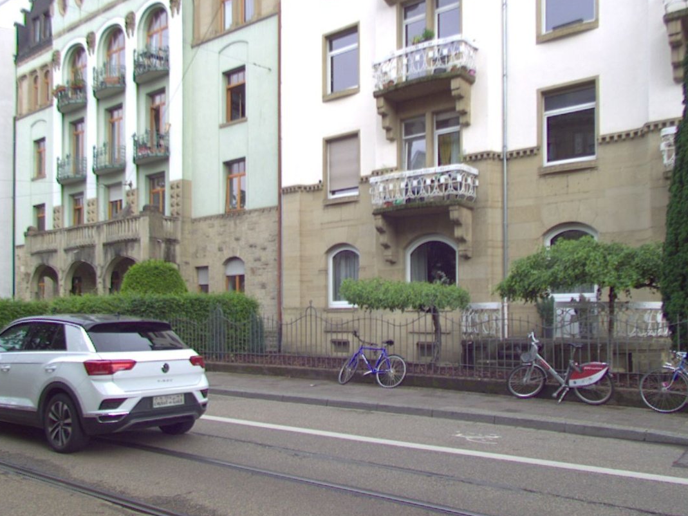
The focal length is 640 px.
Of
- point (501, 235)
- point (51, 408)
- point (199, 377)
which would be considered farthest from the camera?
point (501, 235)

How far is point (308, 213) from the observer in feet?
73.3

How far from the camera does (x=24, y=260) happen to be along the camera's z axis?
111ft

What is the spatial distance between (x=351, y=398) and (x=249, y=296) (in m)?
12.8

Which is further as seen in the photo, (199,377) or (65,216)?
(65,216)

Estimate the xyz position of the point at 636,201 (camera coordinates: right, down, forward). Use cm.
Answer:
(712, -131, 1622)

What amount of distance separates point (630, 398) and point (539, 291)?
2.67m

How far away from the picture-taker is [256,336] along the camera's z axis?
1919cm

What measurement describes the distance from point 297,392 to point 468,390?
330 centimetres

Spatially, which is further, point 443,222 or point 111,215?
point 111,215

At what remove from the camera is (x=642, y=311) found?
14.1 m

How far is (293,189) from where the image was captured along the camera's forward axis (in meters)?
22.4

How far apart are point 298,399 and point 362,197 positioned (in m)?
10.7

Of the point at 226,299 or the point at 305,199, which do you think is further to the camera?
the point at 305,199

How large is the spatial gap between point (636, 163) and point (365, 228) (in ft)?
26.3

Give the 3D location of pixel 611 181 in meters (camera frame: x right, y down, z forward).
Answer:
(6.65, -1.83, 16.56)

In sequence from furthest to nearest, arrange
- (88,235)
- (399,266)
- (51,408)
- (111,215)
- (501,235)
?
(111,215) → (88,235) → (399,266) → (501,235) → (51,408)

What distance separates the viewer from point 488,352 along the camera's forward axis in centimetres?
1516

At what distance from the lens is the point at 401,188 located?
18.4 m

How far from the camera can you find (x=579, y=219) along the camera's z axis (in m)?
17.0

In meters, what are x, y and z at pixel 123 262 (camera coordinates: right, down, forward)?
(-9.69, 0.21, 27.72)

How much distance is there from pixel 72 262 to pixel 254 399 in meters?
23.3

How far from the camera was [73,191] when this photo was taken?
3073 centimetres
